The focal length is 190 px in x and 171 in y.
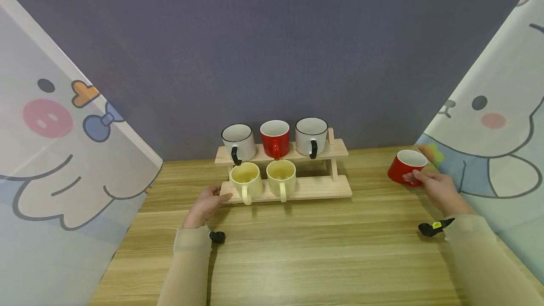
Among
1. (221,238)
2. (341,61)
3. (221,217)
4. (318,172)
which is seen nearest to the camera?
(341,61)

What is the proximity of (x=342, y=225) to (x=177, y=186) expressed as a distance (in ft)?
1.836

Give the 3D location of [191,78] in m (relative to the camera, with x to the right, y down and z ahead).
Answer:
(-0.204, -0.204, 0.476)

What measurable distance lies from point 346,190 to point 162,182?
2.055ft

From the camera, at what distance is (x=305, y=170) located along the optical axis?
0.703 metres

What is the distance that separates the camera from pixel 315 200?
592 mm

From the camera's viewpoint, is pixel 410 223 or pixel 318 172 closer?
pixel 410 223

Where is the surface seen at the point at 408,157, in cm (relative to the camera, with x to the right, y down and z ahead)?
(40.0, 1.7, 57.0)

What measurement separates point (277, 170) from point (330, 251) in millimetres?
267

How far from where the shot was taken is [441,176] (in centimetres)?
50.9

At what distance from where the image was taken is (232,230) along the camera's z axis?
54.0 centimetres

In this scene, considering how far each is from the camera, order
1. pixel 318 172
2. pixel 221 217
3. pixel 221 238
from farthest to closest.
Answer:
pixel 318 172, pixel 221 217, pixel 221 238

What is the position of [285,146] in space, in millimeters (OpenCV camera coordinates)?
(34, -22, 559)

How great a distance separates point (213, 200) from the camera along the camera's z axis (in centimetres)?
52.0

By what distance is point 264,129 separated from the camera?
0.527 metres

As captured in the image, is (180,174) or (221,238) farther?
(180,174)

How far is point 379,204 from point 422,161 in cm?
18.6

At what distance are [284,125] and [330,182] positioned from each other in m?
0.238

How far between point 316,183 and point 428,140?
18.36 inches

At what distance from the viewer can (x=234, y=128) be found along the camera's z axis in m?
0.520

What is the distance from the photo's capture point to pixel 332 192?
555mm

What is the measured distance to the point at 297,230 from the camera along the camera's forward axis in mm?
521
